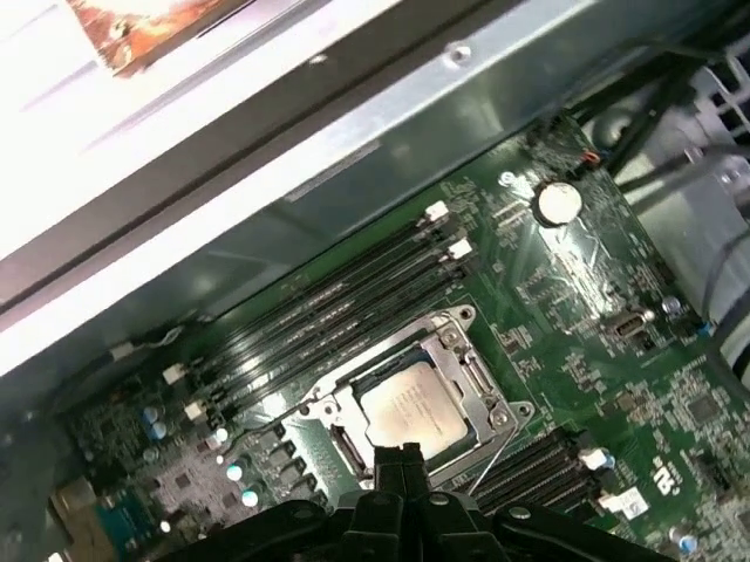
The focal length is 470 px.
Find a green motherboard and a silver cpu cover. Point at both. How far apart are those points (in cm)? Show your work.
Green motherboard: at (587, 334), depth ≈ 22.8 cm
Silver cpu cover: at (423, 389), depth ≈ 22.3 cm
Difference across the image ≈ 8.5 cm
Depth difference = 22.8 − 22.3 = 0.5 cm
Distance = √(difference across the image² + depth difference²) = √(8.5² + 0.5²) = 8.5 cm
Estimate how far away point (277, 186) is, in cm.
8.5
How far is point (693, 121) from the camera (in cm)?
24.0
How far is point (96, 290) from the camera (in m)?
0.086
